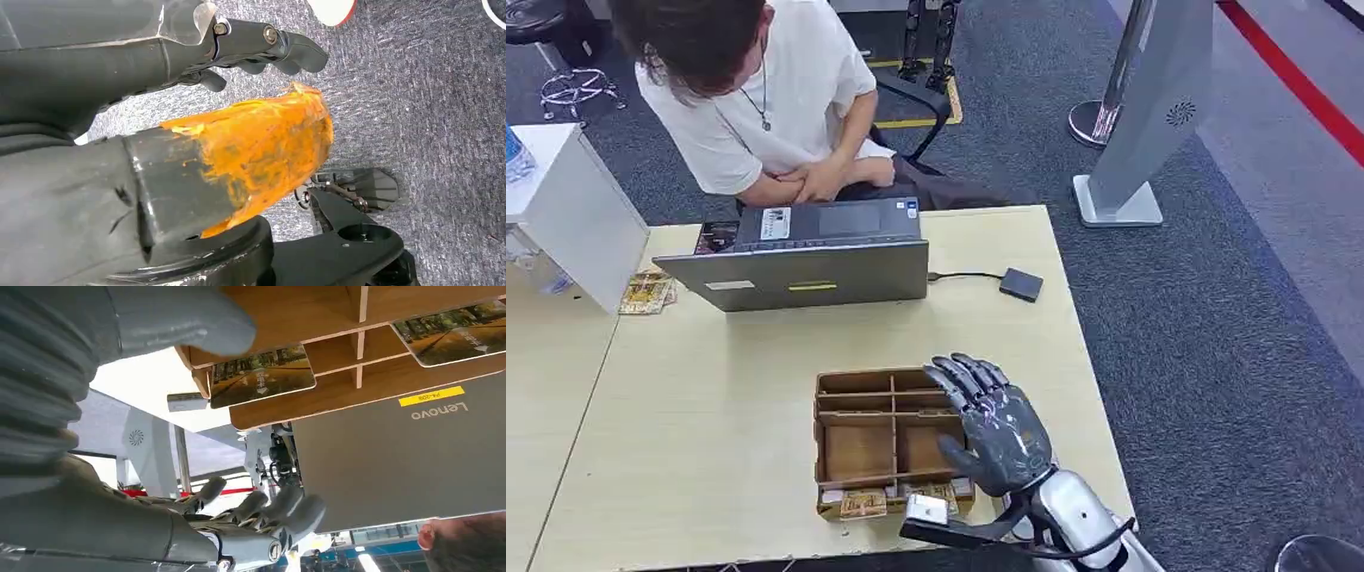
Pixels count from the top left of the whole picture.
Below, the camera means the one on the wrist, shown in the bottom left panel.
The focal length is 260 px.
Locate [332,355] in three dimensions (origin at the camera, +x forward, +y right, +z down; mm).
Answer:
(171, 53, -50)

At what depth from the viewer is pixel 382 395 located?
0.182m

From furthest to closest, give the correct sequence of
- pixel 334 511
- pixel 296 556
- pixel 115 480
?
1. pixel 115 480
2. pixel 296 556
3. pixel 334 511

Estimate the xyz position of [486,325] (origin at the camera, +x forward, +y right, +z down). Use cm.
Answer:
(13.4, 12.2, -5.5)

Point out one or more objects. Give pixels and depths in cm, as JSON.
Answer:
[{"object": "box", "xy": [334, 310], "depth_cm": 15.0}]

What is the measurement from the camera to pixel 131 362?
34.7 centimetres

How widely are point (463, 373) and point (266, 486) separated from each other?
6.653 ft

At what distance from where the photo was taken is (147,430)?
1431 millimetres

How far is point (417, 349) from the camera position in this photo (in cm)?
12.9

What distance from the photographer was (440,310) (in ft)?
0.458

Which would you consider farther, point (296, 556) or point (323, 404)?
point (296, 556)

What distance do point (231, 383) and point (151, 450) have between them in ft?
4.512

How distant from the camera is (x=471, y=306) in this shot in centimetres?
14.5

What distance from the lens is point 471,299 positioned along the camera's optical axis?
5.45 inches

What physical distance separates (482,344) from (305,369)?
8.6cm

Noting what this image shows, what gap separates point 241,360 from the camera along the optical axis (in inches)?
6.11

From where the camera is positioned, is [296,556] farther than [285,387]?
Yes

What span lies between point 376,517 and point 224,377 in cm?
23.4
